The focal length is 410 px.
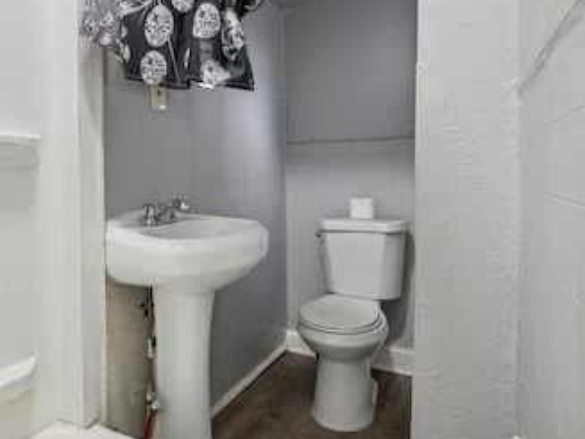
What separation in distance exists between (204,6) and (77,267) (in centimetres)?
69

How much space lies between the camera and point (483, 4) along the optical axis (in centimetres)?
106

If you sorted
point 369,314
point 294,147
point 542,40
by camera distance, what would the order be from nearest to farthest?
1. point 542,40
2. point 369,314
3. point 294,147

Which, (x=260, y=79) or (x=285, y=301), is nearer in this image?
(x=260, y=79)

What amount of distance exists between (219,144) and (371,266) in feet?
2.99

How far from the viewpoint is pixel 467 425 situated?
47.0 inches

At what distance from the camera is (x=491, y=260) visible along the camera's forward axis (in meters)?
1.14

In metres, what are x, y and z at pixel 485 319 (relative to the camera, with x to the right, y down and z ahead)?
(0.46, 0.24, 1.15)

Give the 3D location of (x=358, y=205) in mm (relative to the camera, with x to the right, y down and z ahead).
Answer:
(297, -88, 2108)

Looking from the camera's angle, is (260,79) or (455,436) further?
(260,79)

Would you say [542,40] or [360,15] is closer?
[542,40]

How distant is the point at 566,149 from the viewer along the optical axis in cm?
59

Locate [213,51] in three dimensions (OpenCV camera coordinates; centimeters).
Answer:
(-18, -37, 83)

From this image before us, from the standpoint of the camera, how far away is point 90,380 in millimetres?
1010

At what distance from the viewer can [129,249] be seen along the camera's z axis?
990mm

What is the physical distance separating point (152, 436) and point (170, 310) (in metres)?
0.37

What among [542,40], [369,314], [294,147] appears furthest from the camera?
[294,147]

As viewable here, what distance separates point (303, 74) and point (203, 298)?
5.25ft

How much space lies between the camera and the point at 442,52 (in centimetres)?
112

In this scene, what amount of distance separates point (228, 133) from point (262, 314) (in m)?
0.94

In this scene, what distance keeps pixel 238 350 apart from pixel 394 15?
1.82m

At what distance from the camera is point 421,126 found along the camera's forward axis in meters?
1.17

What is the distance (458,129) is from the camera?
113 cm
